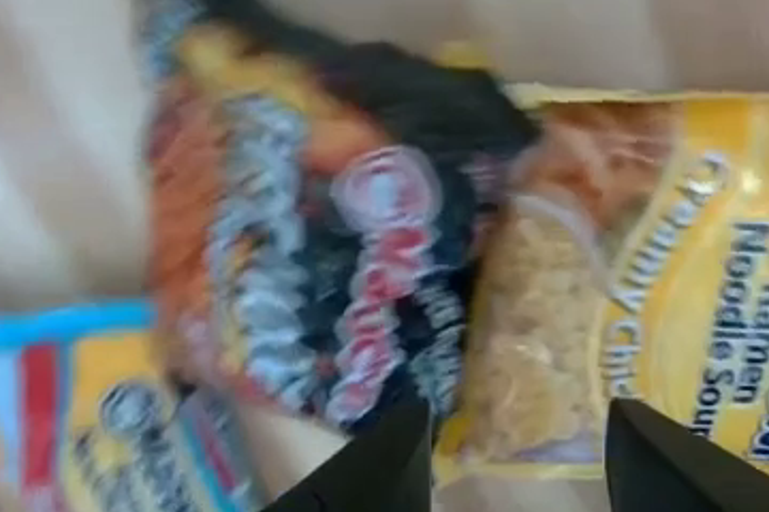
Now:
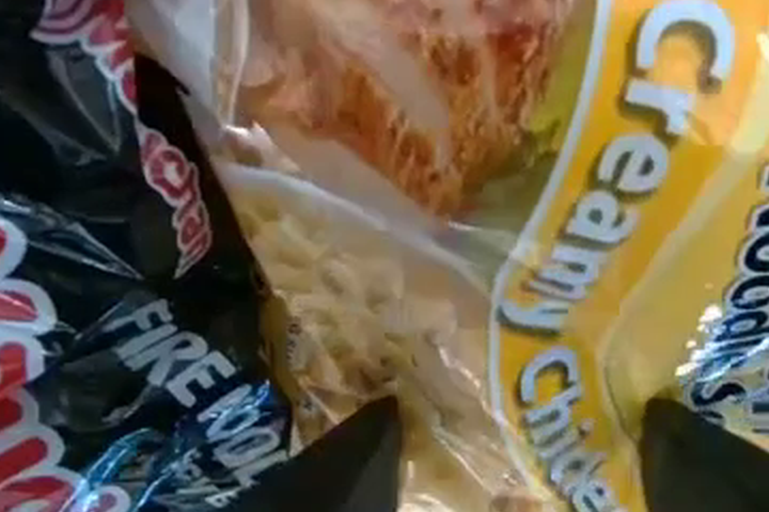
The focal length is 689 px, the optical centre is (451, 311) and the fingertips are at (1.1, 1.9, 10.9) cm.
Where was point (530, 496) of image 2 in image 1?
[593, 405]
